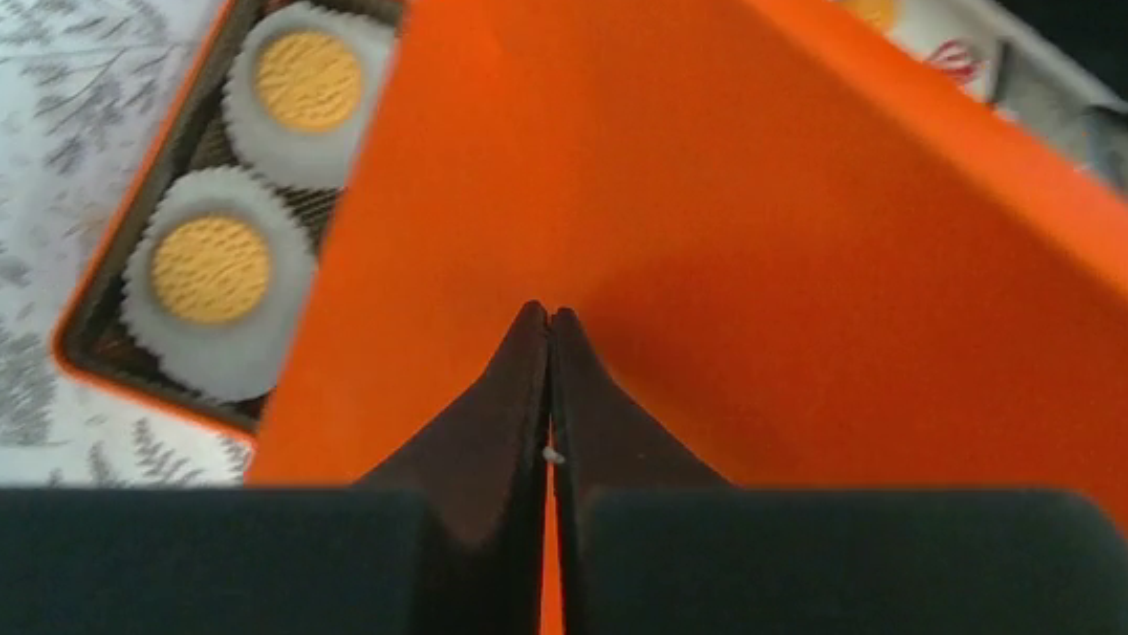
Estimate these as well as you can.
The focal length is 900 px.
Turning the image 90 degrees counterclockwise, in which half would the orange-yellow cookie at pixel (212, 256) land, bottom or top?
bottom
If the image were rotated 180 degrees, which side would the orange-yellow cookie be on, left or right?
right
